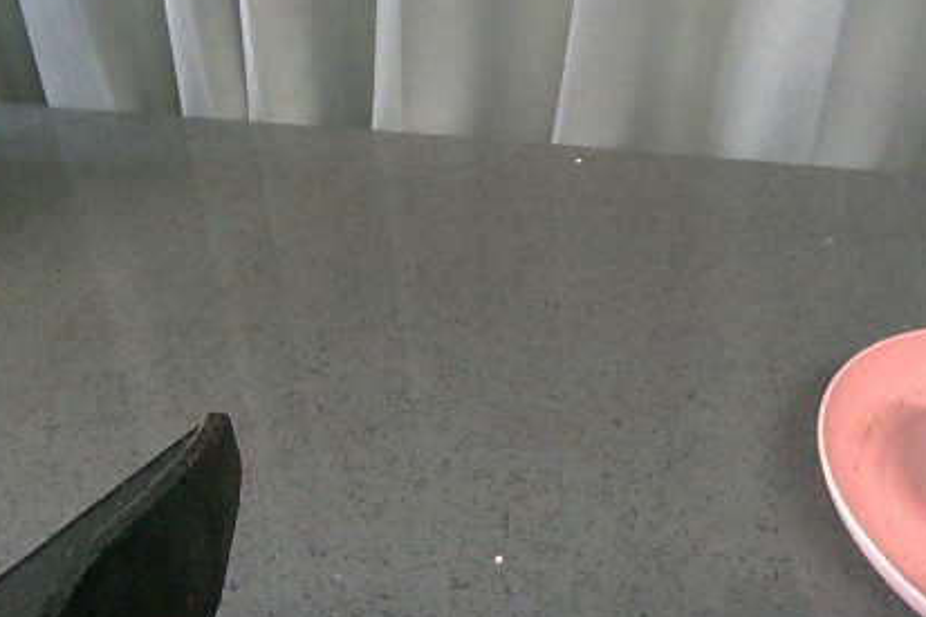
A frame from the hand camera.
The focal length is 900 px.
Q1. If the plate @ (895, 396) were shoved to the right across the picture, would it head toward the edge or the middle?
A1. the edge

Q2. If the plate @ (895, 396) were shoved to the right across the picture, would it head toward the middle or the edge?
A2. the edge

